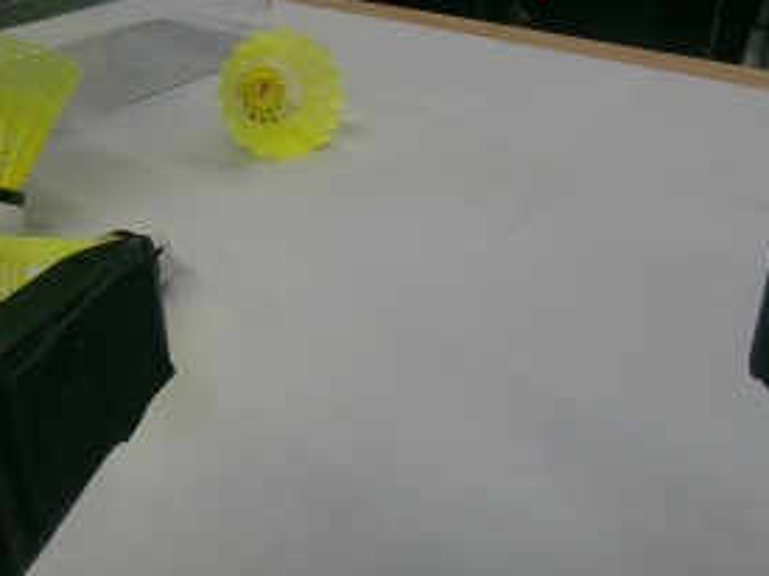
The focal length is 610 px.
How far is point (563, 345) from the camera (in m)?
0.205
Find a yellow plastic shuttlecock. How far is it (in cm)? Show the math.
Position in the image: (283, 99)
Endpoints: (281, 29), (281, 157)
Size in pixels = 157 − 29 = 128 px
True size ≈ 6.3 cm
Depth = focal length × true size / size in pixels = 610 × 6.3 / 128 = 30.0 cm
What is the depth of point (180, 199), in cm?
28.1
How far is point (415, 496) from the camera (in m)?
0.160
